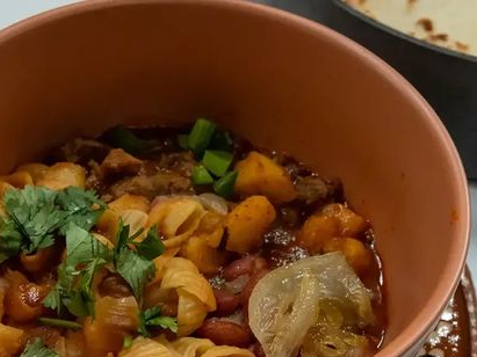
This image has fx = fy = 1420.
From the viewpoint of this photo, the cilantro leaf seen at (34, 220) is 406 millimetres away.
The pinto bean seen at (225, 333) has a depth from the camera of 391 millimetres.
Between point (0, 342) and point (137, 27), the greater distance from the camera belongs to point (137, 27).
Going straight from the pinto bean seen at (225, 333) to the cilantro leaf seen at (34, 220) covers 65 millimetres.
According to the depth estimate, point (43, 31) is 420 millimetres from the camera.
